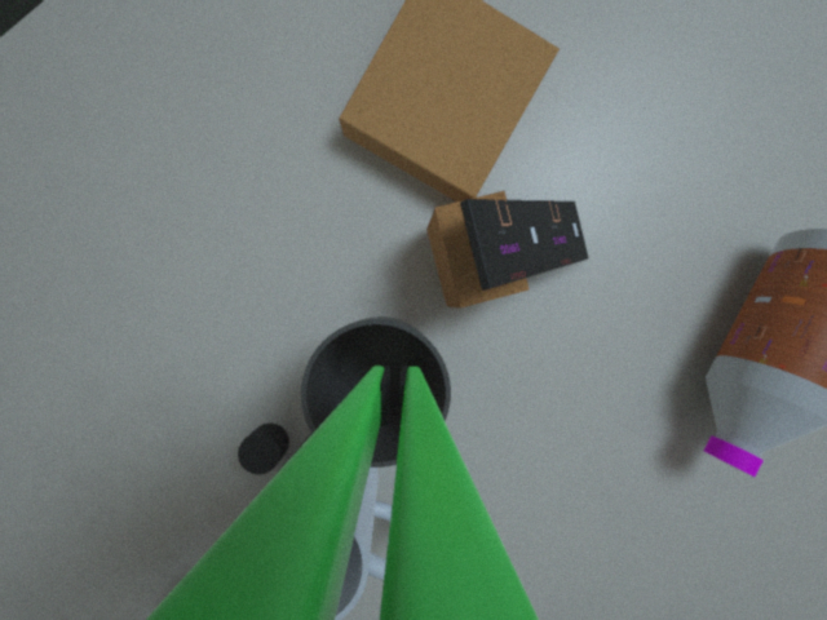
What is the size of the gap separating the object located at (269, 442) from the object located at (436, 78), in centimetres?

21.4 cm.

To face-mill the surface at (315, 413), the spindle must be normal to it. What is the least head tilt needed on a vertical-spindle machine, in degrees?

89°.

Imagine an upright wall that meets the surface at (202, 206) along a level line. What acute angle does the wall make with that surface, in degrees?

90°.

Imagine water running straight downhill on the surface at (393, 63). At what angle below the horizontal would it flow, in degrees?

0°.

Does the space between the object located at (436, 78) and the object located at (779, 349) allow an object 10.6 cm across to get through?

Yes.

